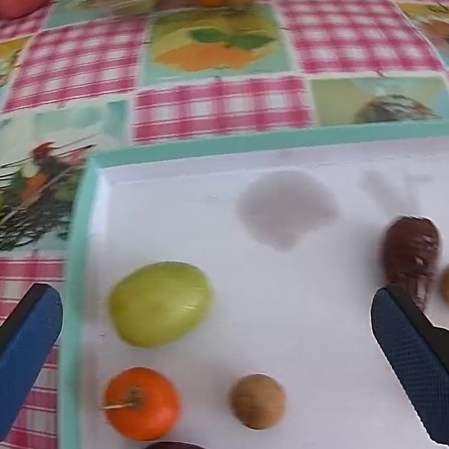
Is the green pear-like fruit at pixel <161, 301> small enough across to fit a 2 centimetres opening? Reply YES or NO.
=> NO
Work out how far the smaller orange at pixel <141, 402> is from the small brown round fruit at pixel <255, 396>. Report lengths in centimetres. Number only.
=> 4.7
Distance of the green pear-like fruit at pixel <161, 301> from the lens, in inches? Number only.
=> 6.1
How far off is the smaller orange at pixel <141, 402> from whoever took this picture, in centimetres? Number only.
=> 13.7
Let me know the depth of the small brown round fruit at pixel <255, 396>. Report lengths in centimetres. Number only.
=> 14.1
